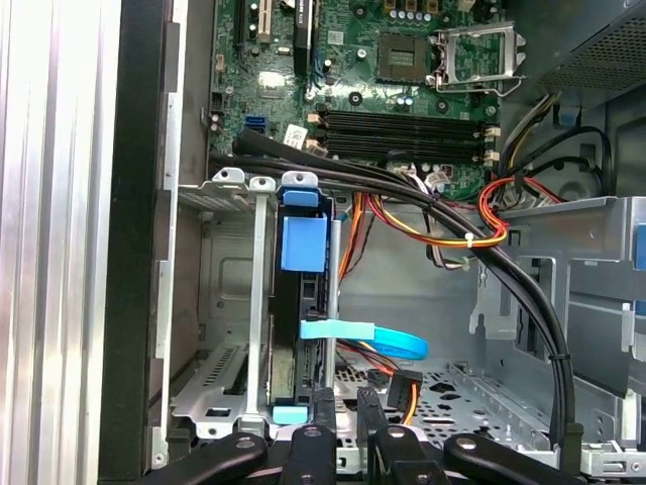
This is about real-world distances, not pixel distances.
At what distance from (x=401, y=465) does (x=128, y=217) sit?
0.145 meters

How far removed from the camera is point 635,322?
194 mm

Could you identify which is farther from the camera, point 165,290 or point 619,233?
point 619,233

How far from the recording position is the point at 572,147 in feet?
1.177

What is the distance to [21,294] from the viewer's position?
335 millimetres

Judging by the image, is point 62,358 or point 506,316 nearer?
point 506,316

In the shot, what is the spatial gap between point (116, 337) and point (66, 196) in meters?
0.226

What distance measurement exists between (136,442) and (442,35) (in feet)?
1.191

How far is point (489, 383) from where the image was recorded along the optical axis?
0.326 meters

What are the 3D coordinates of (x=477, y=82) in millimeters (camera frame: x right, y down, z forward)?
(131, -139, 335)

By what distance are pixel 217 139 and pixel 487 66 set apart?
0.239 meters

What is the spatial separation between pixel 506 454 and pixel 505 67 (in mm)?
315

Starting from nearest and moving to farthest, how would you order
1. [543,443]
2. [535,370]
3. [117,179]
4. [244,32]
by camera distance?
1. [117,179]
2. [543,443]
3. [535,370]
4. [244,32]

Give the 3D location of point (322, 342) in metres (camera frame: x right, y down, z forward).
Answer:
(0.000, 0.049, 0.206)

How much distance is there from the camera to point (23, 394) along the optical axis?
0.336 meters

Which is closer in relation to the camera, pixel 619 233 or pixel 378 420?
pixel 378 420

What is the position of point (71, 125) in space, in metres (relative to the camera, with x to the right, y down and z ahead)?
(-0.216, -0.103, 0.338)

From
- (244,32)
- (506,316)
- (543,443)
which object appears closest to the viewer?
(543,443)

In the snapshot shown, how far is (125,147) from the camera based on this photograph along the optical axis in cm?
17.2

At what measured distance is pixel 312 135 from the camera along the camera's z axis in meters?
0.331

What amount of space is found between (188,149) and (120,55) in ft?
0.351

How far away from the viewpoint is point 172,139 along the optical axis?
0.180 m

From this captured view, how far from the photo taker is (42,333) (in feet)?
1.106
